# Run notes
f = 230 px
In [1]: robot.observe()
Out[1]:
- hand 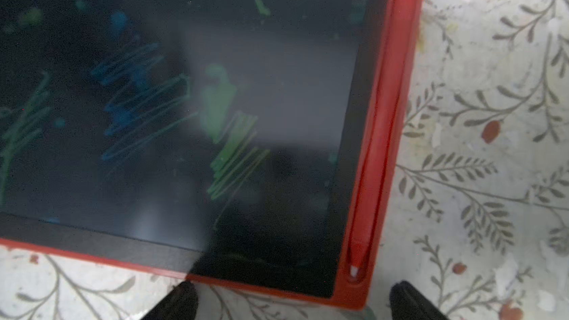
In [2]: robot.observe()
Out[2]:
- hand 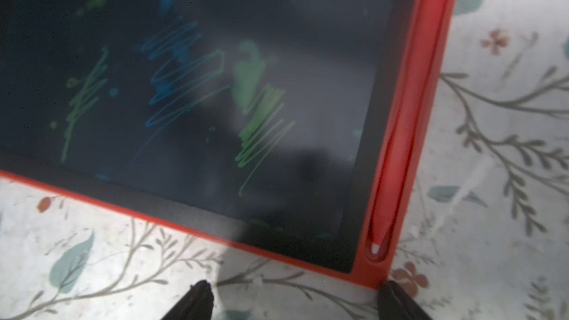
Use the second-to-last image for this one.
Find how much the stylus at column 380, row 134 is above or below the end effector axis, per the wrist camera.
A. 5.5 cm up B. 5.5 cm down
A.

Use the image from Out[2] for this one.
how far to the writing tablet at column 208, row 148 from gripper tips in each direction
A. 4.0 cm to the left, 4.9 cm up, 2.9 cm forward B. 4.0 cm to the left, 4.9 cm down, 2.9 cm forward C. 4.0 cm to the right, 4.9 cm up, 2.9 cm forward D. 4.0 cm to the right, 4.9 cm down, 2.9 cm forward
A.

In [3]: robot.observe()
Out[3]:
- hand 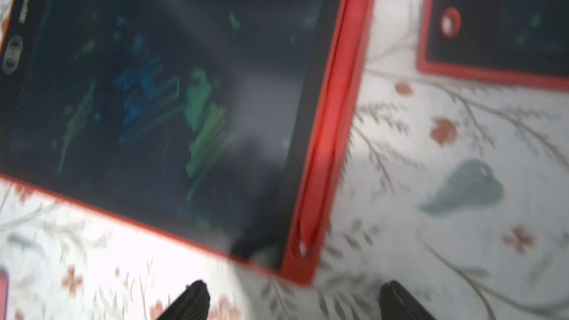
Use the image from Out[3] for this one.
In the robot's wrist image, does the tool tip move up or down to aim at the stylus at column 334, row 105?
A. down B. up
B.

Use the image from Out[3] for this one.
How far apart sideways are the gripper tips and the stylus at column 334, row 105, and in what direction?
1.5 cm to the right

